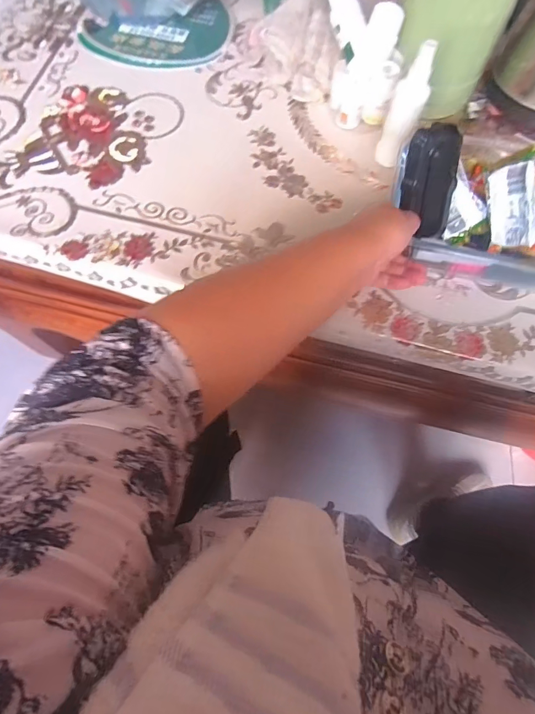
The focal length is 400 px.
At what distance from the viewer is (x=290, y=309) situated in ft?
1.097

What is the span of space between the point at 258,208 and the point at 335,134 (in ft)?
0.529

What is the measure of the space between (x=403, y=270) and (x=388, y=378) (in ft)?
1.613

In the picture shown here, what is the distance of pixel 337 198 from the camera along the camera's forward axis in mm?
499

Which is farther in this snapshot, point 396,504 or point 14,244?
point 396,504

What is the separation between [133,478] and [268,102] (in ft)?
1.813

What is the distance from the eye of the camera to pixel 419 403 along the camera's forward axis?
85.4 centimetres

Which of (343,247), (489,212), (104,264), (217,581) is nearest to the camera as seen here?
(217,581)

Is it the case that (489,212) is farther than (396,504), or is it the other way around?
(396,504)

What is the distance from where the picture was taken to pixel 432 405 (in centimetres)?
83.9

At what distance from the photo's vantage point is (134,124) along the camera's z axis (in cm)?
53.6

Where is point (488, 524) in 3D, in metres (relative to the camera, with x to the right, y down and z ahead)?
(0.291, 0.220, 0.521)

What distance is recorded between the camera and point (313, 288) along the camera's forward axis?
0.337 m

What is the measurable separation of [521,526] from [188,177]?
60.1 cm

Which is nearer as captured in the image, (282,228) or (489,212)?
(489,212)

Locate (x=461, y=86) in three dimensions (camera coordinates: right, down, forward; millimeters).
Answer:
(257, -357, 522)

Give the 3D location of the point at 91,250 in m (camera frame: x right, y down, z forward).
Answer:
(-0.206, -0.124, 0.463)

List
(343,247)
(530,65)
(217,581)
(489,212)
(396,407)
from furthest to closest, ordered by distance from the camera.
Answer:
(396,407) → (530,65) → (489,212) → (343,247) → (217,581)

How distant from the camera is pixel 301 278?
33.1 centimetres

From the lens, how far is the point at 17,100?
54.5 cm

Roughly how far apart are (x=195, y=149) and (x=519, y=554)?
2.132 feet

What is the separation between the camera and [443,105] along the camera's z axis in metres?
0.538

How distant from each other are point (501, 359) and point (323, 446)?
550 mm
